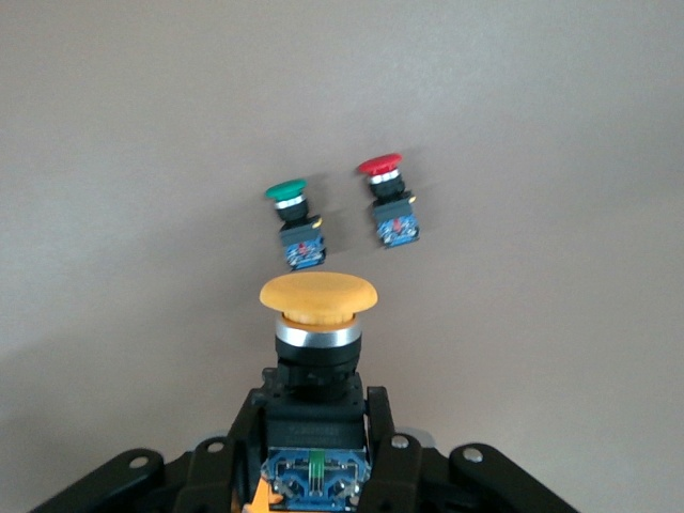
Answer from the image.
Locate a button and estimate the distance from the camera (millimeters).
<319, 294>, 138 millimetres

At what distance from the camera does the spot at pixel <176, 429> appear (millimeters)? No need to be exact. Number only.
477

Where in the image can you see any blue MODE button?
Not in frame

